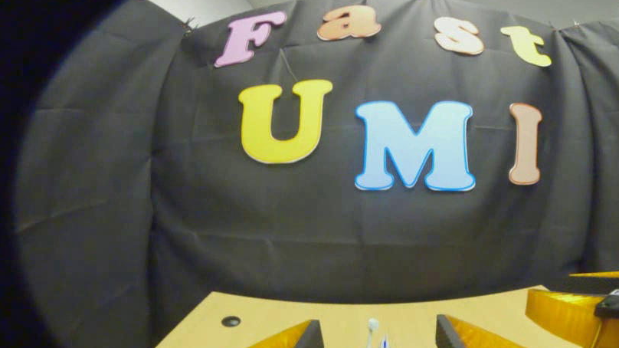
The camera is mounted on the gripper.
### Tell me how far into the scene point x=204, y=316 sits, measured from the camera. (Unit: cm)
Close to 55.3 cm.

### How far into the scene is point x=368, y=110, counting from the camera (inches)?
It's about 30.3 in away.

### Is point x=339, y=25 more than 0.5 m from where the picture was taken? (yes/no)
yes

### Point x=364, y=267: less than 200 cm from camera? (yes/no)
yes

